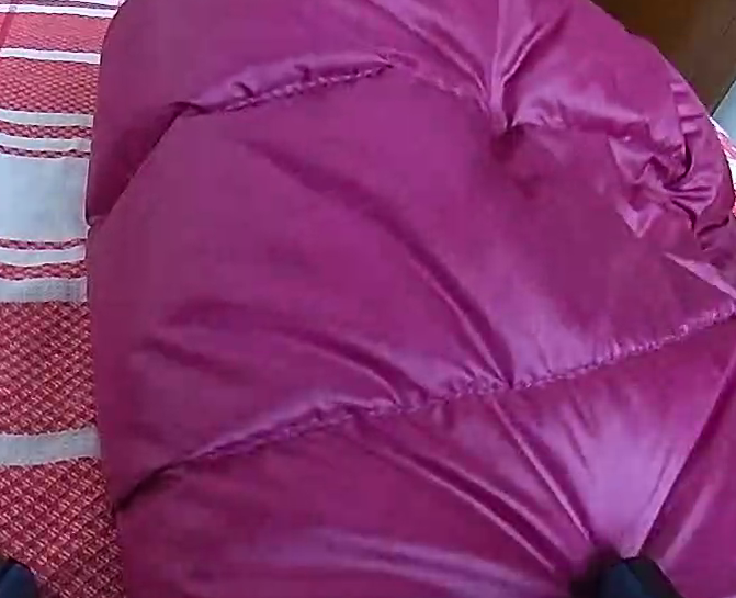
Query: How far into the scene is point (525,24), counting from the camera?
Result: 13.9 centimetres
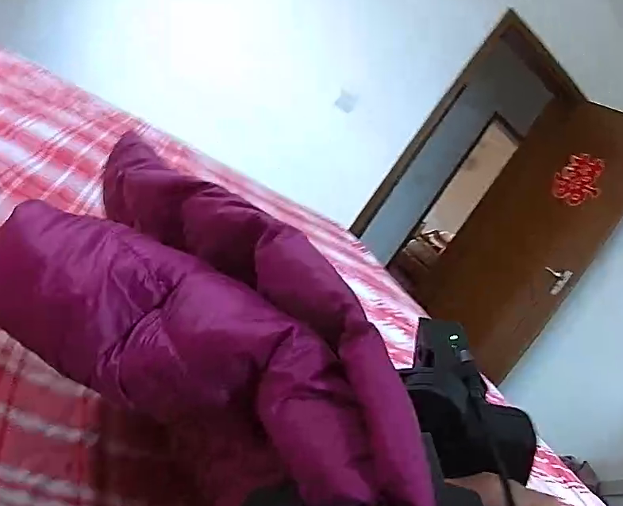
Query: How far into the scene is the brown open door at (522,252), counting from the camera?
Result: 249.2 centimetres
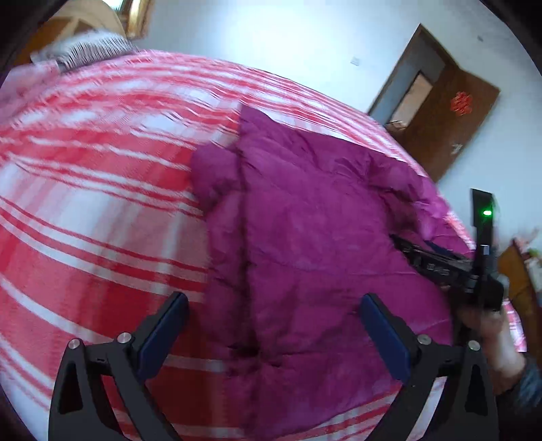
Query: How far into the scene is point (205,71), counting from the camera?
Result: 50.3 centimetres
